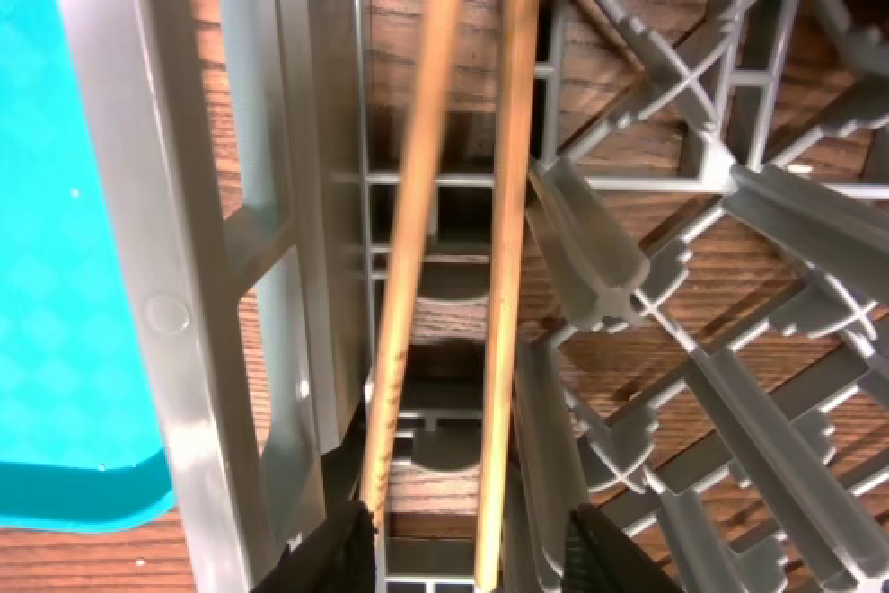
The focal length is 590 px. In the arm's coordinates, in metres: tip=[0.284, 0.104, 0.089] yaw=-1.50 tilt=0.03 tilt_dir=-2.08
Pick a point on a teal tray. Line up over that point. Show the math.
Teal tray: at (6, 270)
Where the gripper would land: (462, 309)
Gap right in the picture ≈ -0.137 m
Gap up in the picture ≈ 0.011 m
Picture right, in the arm's axes = (cos(yaw), sin(yaw)) = (cos(-1.50), sin(-1.50)) = (0.071, -0.997)
Picture up, in the arm's axes = (-sin(yaw), cos(yaw)) = (0.997, 0.071)
Move = gap right · picture right + gap up · picture up = -0.137 · (0.071, -0.997) + 0.011 · (0.997, 0.071) = (0.001, 0.137) m
Target = tip + move = (0.284, 0.104) + (0.001, 0.137) = (0.285, 0.241) m
Length of the move = √(0.001² + 0.137²) = 0.137 m
Lined up before the move (within 0.02 m)? 0.137 ≥ 0.02, so no
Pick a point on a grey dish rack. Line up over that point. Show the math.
Grey dish rack: at (239, 270)
Where the gripper would land: (462, 309)
Gap right in the picture ≈ -0.032 m
Gap up in the picture ≈ 0.043 m
Picture right, in the arm's axes = (cos(yaw), sin(yaw)) = (cos(-1.50), sin(-1.50)) = (0.071, -0.997)
Picture up, in the arm's axes = (-sin(yaw), cos(yaw)) = (0.997, 0.071)
Move = gap right · picture right + gap up · picture up = -0.032 · (0.071, -0.997) + 0.043 · (0.997, 0.071) = (0.041, 0.035) m
Target = tip + move = (0.284, 0.104) + (0.041, 0.035) = (0.325, 0.139) m
Length of the move = √(0.041² + 0.035²) = 0.054 m
Lined up before the move (within 0.02 m)? 0.054 ≥ 0.02, so no
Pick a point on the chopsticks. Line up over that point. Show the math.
Chopsticks: at (509, 270)
Where the gripper would land: (462, 309)
Gap right in the picture ≈ 0.012 m
Gap up in the picture ≈ 0.022 m
Picture right, in the arm's axes = (cos(yaw), sin(yaw)) = (cos(-1.50), sin(-1.50)) = (0.071, -0.997)
Picture up, in the arm's axes = (-sin(yaw), cos(yaw)) = (0.997, 0.071)
Move = gap right · picture right + gap up · picture up = 0.012 · (0.071, -0.997) + 0.022 · (0.997, 0.071) = (0.023, -0.010) m
Target = tip + move = (0.284, 0.104) + (0.023, -0.010) = (0.307, 0.094) m
Length of the move = √(0.023² + (-0.010)²) = 0.025 m
Lined up before the move (within 0.02 m)? 0.025 ≥ 0.02, so no
